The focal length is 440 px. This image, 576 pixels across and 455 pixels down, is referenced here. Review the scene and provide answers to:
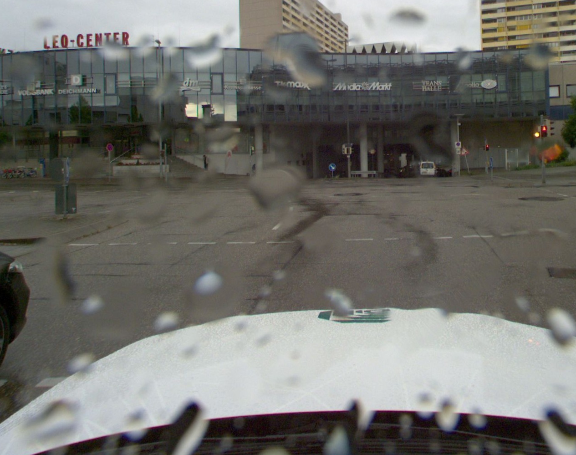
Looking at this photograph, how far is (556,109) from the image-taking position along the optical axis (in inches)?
1781

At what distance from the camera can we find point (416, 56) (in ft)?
139

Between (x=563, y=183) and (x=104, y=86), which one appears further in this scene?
(x=104, y=86)

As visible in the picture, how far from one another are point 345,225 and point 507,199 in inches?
272

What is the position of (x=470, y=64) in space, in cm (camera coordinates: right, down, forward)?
(1869, -1621, 4137)

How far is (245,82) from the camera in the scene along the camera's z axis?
1625 inches

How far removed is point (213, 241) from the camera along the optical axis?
8.43 meters

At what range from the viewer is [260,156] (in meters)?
46.0

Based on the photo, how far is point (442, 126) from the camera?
51.1 meters

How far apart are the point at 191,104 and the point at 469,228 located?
37.0m

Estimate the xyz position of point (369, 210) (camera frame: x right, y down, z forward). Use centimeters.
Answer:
(229, -46, 1221)

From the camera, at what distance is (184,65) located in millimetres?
40838

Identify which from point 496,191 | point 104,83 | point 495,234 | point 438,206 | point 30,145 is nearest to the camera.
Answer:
point 495,234

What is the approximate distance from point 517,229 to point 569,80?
47.9m

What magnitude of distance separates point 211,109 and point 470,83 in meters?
25.9

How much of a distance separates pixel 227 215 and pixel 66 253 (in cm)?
486

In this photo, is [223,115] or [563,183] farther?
[223,115]

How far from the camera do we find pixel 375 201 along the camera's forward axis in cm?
1420

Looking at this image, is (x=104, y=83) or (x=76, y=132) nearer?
(x=104, y=83)

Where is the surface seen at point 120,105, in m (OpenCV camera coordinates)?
(-14.04, -10.27, 38.48)

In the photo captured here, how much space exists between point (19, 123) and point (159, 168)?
1371 centimetres

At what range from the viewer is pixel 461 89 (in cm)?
4207

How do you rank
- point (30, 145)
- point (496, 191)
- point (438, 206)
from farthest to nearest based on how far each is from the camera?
1. point (30, 145)
2. point (496, 191)
3. point (438, 206)
